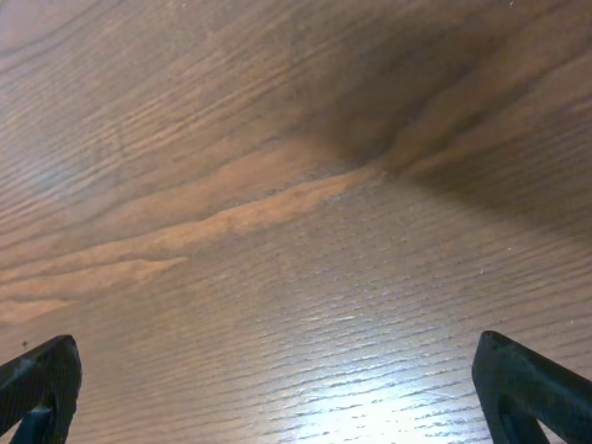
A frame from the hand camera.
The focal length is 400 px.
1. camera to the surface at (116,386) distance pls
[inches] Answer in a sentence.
I'd estimate 10.3 inches.
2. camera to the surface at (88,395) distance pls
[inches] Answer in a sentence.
I'd estimate 10.6 inches.
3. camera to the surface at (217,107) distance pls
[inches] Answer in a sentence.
I'd estimate 9.8 inches.
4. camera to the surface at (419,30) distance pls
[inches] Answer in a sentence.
I'd estimate 8.3 inches.
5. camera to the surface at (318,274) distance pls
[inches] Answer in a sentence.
I'd estimate 8.7 inches.
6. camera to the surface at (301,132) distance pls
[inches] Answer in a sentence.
I'd estimate 9.0 inches.
